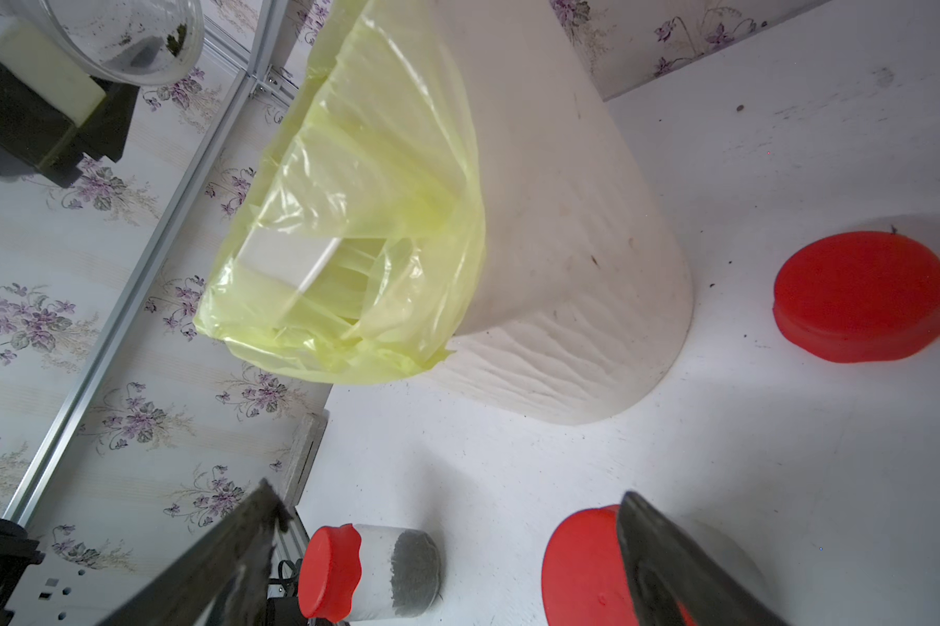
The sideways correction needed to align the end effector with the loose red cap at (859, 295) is 233 millimeters right.
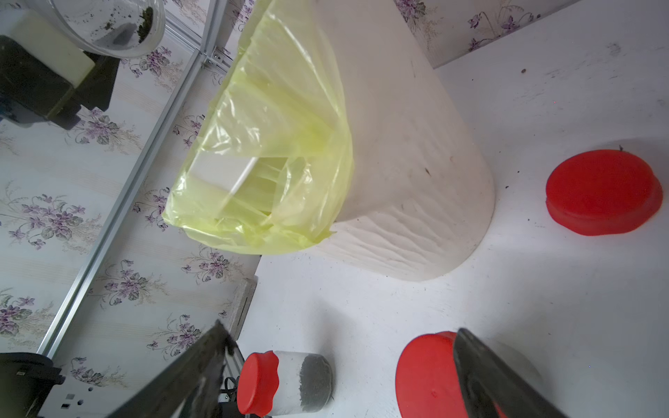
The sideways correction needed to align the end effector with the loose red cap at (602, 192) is 226 millimeters right.
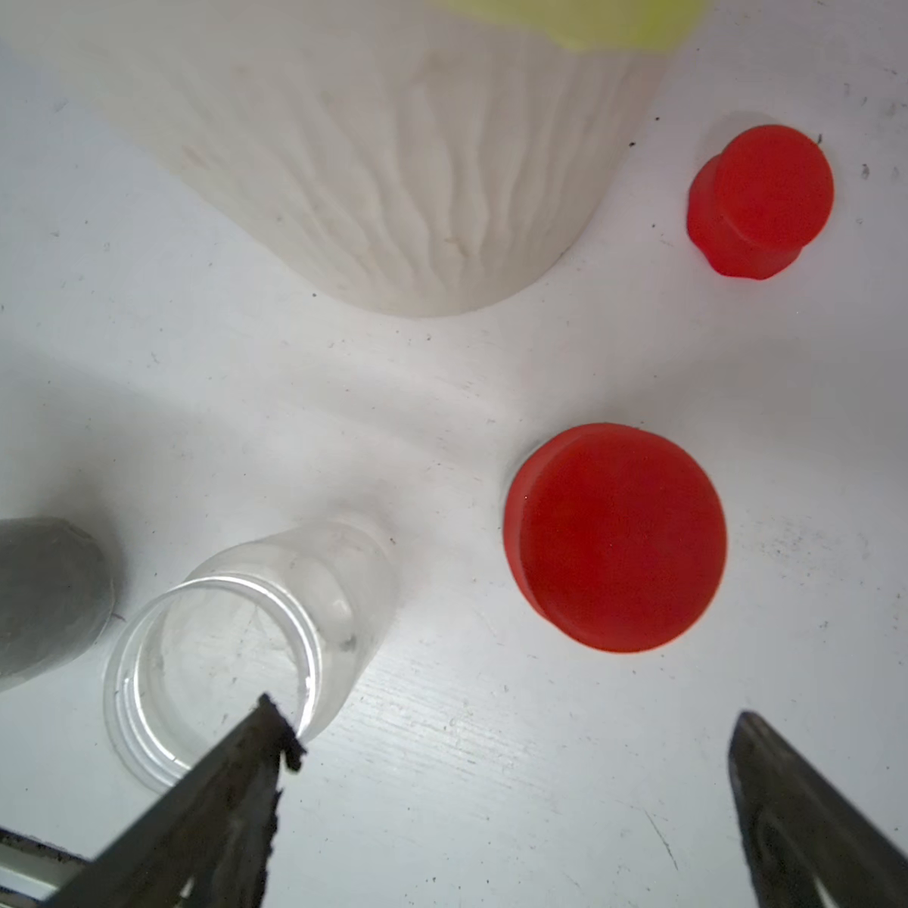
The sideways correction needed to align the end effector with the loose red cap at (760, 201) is 132 millimeters right.
